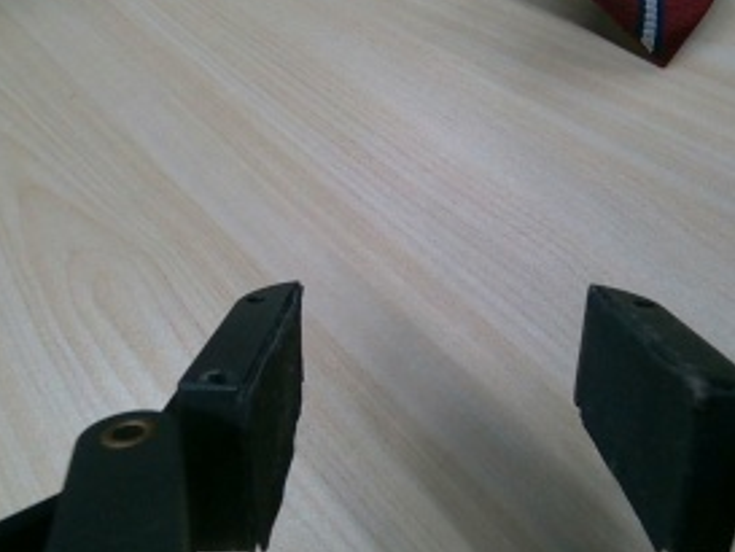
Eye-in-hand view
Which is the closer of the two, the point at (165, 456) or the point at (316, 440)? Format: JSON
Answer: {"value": "point at (165, 456)"}
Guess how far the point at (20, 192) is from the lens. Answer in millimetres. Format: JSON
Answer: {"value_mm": 195}
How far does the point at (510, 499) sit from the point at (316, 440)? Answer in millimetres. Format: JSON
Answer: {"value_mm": 45}
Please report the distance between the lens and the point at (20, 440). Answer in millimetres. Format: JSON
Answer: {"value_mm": 154}
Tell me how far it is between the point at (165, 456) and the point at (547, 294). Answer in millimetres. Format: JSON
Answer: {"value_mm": 97}
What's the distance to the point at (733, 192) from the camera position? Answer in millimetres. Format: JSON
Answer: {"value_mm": 134}
